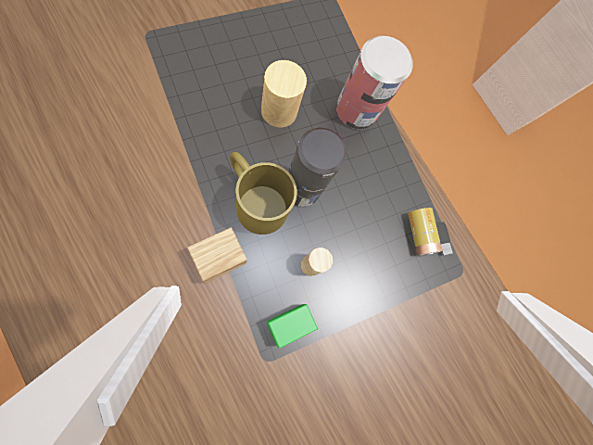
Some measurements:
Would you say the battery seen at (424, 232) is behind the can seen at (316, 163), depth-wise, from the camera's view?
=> Yes
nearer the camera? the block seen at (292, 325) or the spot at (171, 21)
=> The block seen at (292, 325)
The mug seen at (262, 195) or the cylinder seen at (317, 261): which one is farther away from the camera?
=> The mug
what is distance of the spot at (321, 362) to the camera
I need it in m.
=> 0.454 m
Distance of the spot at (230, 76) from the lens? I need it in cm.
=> 52.5 cm
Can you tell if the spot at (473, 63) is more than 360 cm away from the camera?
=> No
